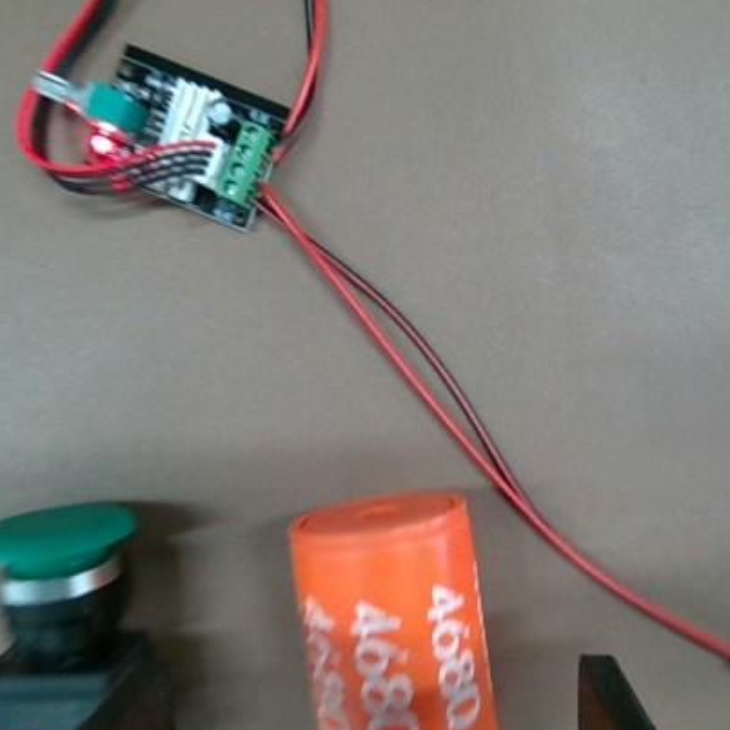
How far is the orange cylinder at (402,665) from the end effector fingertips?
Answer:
Distance is 0.3in.
